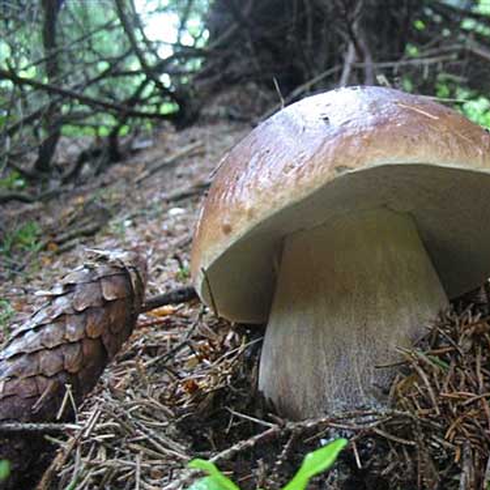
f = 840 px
The mushroom at (356, 238) sits 295 millimeters from the camera.
Tip to tip, the mushroom stem measures about 81 millimeters.
A grasp on the mushroom stem requires a jaw opening of about 51 millimeters.
The real width of the mushroom at (356, 238) is roughly 106 millimeters.
The mushroom stem appears at a camera distance of 289 millimeters.
